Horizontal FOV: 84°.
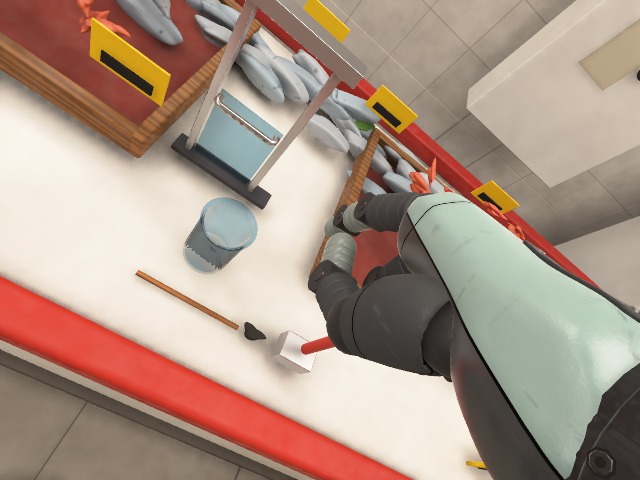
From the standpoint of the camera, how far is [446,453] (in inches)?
32.04

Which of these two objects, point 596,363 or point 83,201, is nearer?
point 596,363

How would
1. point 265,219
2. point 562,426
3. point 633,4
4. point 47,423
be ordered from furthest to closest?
1. point 633,4
2. point 47,423
3. point 265,219
4. point 562,426

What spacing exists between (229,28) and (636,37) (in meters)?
1.563

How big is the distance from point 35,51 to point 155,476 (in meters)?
1.285

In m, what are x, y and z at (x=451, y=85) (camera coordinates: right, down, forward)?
(0.762, -0.896, 2.068)

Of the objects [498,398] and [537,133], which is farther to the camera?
[537,133]

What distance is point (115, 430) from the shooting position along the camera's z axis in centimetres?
120.9

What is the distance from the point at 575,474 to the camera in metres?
0.057

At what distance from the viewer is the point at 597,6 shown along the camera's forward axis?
1.363 m

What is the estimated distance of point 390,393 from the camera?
0.795 m

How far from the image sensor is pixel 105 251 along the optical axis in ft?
1.954

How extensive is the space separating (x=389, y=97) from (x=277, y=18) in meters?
0.537

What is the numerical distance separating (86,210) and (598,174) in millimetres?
2672

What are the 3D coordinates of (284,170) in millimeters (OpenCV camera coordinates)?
(-88, -172, 881)

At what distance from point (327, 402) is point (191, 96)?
67.3 centimetres

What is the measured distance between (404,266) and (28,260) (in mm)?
604

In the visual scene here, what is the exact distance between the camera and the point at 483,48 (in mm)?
1876

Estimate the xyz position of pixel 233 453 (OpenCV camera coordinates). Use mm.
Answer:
(-307, 757, 1265)

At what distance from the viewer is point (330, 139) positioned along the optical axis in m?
0.930

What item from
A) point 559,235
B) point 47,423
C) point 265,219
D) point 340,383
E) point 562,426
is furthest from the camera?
point 559,235

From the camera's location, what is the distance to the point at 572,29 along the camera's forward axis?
1437mm

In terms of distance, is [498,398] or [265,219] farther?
[265,219]
